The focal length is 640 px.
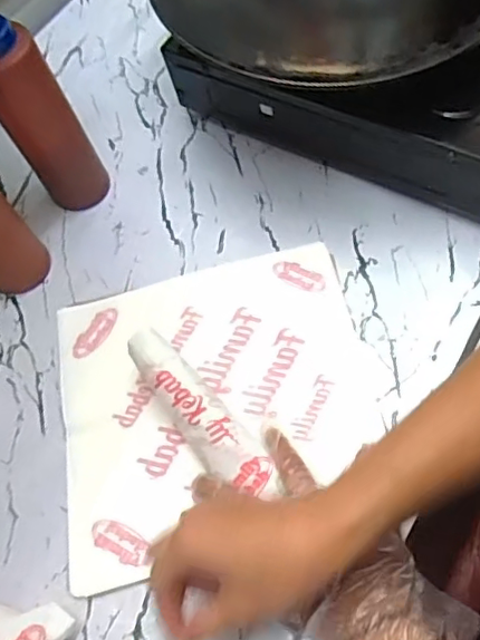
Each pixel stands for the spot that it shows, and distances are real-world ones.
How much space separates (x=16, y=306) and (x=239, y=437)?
0.263 metres

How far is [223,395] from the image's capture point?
538 millimetres

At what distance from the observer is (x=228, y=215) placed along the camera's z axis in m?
0.625

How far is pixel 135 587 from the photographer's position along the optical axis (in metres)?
0.478

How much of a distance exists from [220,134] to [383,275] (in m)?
0.240

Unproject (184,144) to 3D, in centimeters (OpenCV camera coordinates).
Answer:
(-5.3, -18.3, 68.5)

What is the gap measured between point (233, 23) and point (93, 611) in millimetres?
477

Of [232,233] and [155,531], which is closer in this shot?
[155,531]

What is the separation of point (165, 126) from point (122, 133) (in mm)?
46

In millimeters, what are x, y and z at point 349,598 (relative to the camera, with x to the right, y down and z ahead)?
(70, 173, 385)

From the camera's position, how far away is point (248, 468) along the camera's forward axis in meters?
0.481

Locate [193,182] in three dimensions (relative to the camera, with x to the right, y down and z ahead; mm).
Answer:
(-42, -138, 657)

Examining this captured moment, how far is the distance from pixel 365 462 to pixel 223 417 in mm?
156

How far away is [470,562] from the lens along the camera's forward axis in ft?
2.750

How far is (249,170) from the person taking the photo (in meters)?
0.651

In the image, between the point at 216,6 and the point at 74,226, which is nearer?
the point at 216,6

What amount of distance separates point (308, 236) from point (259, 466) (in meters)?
0.227

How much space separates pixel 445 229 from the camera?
0.578m

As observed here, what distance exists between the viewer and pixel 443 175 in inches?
21.31

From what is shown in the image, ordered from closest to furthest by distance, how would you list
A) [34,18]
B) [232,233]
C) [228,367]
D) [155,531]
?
[155,531] < [228,367] < [232,233] < [34,18]

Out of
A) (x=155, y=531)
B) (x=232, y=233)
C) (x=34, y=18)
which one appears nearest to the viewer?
(x=155, y=531)

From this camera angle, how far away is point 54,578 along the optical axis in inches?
19.51

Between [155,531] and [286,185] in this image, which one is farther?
[286,185]
